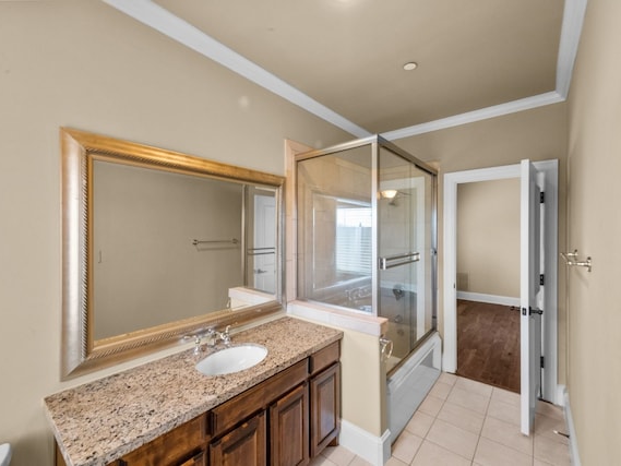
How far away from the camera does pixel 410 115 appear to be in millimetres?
2806

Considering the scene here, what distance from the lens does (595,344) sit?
1236 millimetres

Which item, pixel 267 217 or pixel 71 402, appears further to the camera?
pixel 267 217

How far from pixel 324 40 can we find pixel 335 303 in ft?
6.30

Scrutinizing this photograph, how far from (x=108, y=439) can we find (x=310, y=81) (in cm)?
236

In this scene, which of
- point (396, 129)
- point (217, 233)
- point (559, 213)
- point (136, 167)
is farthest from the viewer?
point (396, 129)

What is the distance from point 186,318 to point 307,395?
85 centimetres

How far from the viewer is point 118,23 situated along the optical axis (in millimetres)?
1379

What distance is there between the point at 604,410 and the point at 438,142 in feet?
8.38

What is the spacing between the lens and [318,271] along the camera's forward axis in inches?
101

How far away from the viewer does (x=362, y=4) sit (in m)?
1.46

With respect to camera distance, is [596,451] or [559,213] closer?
[596,451]

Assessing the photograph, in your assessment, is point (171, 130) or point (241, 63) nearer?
point (171, 130)

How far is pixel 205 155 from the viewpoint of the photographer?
1.73 meters

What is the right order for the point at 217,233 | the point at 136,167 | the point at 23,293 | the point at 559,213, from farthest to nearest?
the point at 559,213 > the point at 217,233 > the point at 136,167 > the point at 23,293

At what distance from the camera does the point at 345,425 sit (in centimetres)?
194

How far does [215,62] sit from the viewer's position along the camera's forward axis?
1789 millimetres

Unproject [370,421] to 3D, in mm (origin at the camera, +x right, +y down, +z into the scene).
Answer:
(395, 1247, 1839)

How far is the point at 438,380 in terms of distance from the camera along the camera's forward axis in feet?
9.26

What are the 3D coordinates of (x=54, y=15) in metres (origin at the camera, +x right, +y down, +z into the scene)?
(-1.11, -0.94, 1.20)

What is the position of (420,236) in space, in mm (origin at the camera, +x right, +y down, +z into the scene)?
(1141, 35, 2893)

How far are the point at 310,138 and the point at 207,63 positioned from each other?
1.04 m

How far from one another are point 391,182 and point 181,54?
1742 mm
